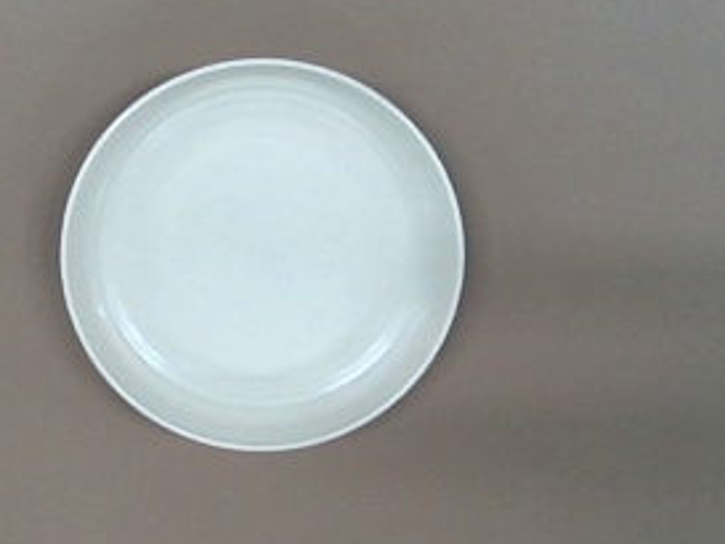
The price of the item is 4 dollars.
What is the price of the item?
4 dollars
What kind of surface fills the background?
A plain grey-brown surface
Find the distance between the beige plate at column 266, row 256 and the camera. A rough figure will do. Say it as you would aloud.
fifty-three centimetres
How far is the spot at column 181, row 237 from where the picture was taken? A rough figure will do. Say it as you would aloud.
fifty-two centimetres
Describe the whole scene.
A single round, pale plate with a raised rim is seen from above, left of centre. It is empty, with shiny reflections along its lower inner edge. The grey-brown surface around it is bare, with soft shadows on the right.
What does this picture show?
An empty, round, pale plate sits on a plain grey-brown surface.
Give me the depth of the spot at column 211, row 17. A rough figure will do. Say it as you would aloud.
fifty centimetres
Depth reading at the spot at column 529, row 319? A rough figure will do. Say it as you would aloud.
fifty-five centimetres
